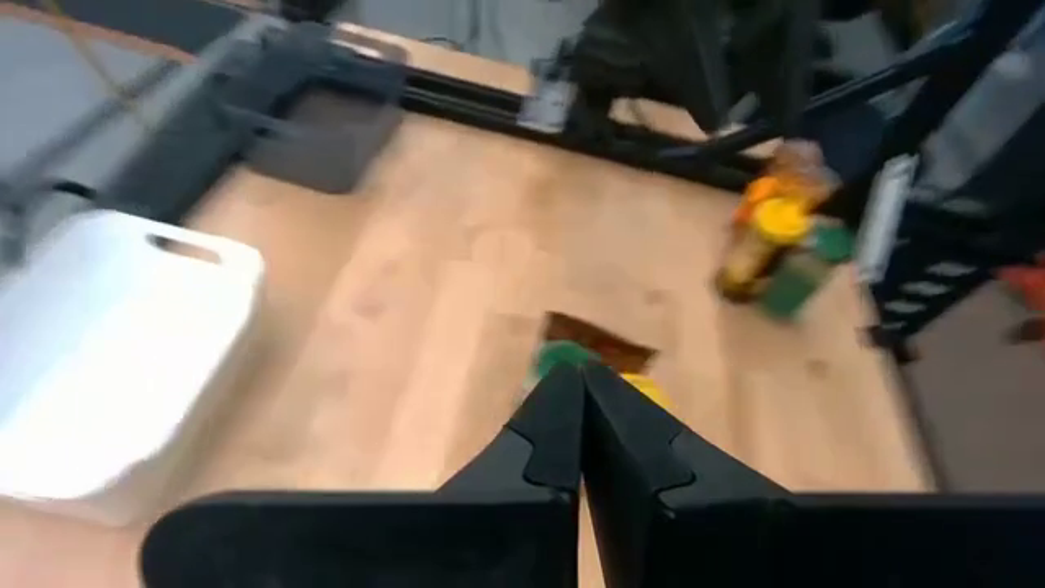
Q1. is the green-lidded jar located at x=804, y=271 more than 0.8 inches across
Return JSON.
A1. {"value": true}

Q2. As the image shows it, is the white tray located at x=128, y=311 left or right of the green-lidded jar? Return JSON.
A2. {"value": "left"}

